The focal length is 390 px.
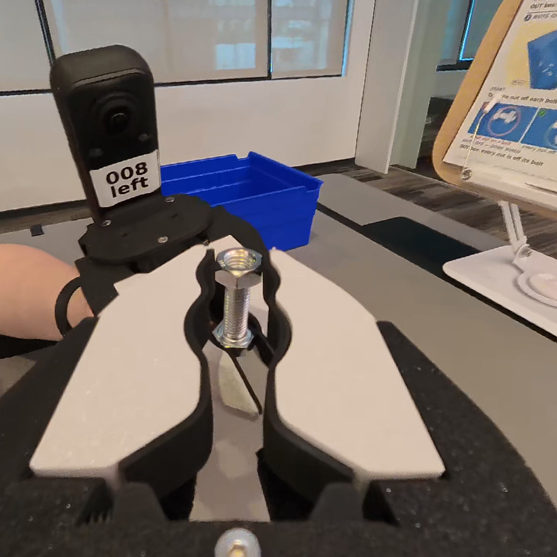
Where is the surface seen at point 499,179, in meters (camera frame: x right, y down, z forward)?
(0.235, -0.107, 0.452)

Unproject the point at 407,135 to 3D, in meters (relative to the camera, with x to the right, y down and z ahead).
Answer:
(1.119, -1.275, 3.641)

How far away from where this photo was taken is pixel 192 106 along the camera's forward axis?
9.240ft

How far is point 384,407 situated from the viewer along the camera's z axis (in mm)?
75

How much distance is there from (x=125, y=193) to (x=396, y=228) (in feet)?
1.79

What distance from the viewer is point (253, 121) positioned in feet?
10.24

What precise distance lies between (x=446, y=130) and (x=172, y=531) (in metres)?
0.56

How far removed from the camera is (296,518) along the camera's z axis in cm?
26.5

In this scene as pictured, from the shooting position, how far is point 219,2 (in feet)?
8.81

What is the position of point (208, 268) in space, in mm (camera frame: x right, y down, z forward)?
(-23, -3, 120)

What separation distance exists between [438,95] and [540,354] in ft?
13.88

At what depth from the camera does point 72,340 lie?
0.08 meters

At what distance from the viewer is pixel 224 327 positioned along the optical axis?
157 mm

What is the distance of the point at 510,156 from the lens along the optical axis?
0.46m

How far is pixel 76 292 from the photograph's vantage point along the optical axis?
30.9 cm
